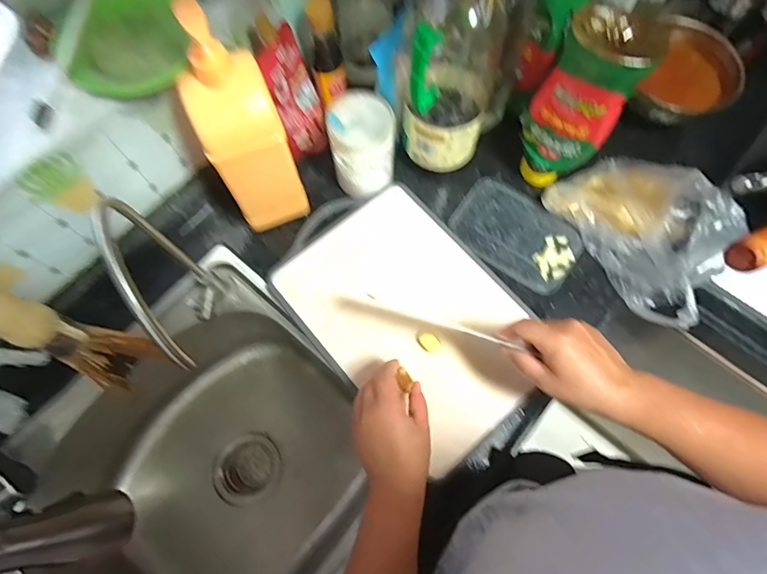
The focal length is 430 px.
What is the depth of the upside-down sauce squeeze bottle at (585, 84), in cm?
52.6
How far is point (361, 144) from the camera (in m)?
0.541
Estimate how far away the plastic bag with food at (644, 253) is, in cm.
54.0
